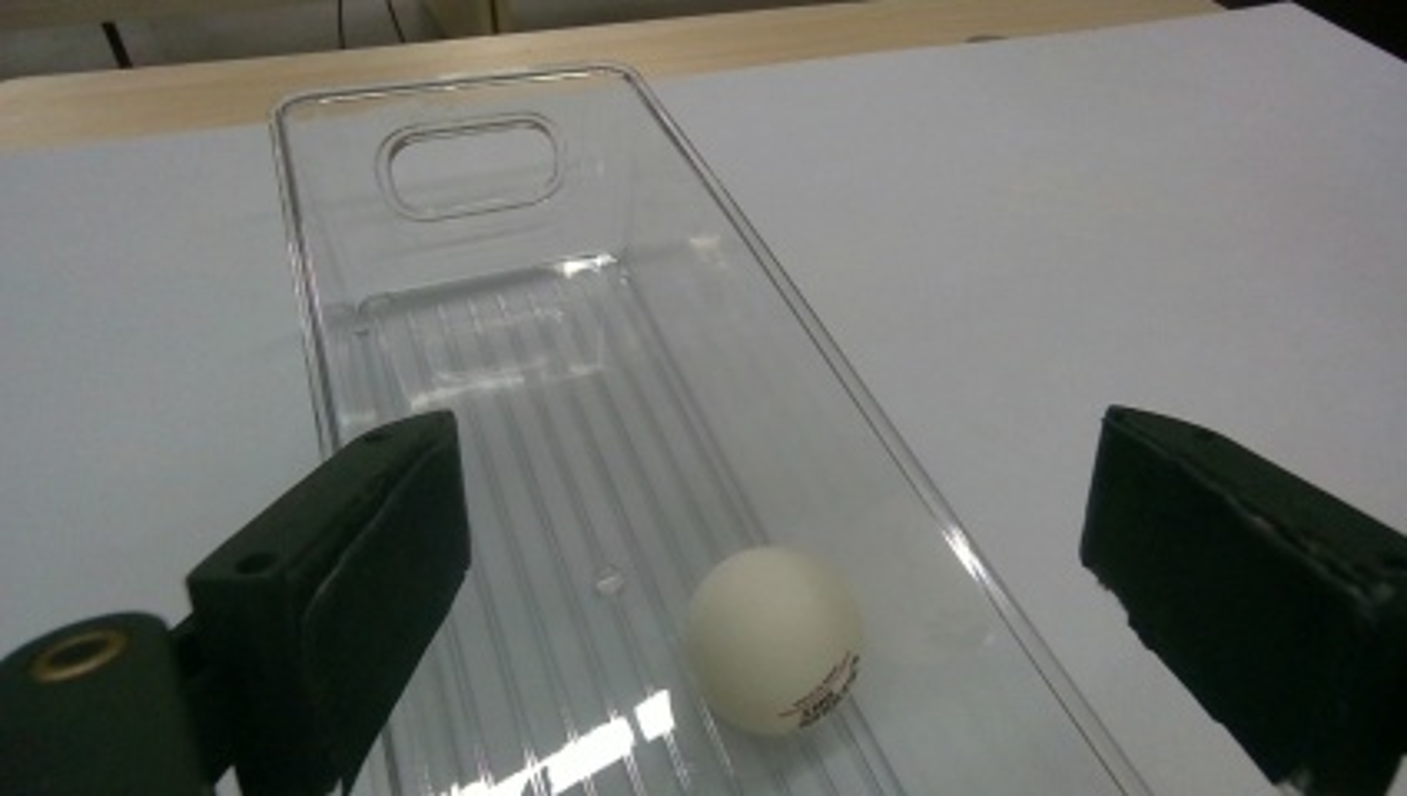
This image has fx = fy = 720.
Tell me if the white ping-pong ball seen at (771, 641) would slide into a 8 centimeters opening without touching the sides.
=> yes
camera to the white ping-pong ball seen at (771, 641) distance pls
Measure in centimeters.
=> 14.7 centimeters
